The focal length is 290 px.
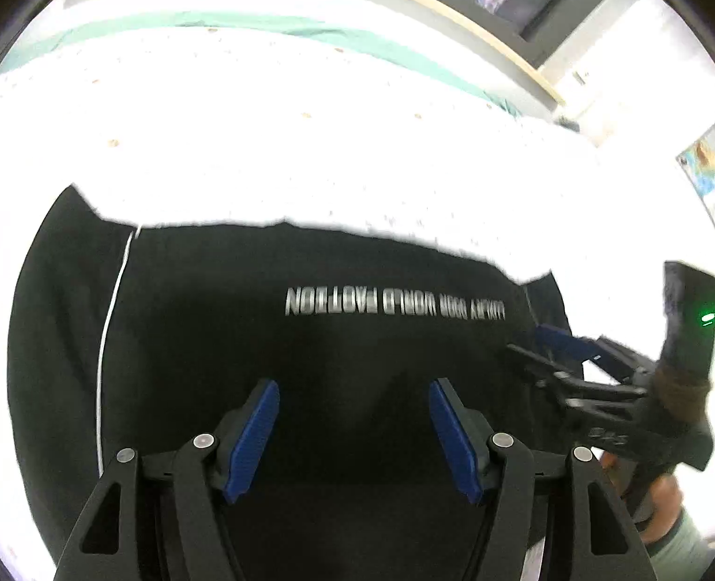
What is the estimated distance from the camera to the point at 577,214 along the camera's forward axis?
573mm

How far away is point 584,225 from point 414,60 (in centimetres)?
60.0

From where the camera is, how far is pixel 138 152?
24.4 centimetres

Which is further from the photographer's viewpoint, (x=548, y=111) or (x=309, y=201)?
(x=548, y=111)

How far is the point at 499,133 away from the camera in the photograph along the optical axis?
1.955ft

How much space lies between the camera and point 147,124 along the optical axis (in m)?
0.257

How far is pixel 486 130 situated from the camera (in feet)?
1.913

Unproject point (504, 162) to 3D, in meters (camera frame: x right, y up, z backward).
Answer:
(0.348, 0.308, -0.579)

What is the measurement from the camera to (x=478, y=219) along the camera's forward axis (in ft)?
1.505

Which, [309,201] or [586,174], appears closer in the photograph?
[309,201]

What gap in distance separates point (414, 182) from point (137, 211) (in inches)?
14.81

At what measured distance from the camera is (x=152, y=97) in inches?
10.63

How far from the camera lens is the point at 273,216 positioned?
29.5 cm

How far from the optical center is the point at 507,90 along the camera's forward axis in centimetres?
63.9

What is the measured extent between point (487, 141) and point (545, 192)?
0.641ft

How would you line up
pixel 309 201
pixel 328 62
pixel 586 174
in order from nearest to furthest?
pixel 309 201 → pixel 328 62 → pixel 586 174

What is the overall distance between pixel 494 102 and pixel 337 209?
74.4 centimetres

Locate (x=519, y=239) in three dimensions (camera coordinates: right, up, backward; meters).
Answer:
(0.315, 0.103, -0.495)

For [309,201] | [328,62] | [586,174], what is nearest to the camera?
[309,201]

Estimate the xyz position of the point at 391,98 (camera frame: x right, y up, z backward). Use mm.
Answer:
(67, 381, -480)

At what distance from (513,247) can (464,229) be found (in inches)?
5.04

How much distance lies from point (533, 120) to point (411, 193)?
2.474 feet

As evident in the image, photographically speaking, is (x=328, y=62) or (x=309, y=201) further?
(x=328, y=62)
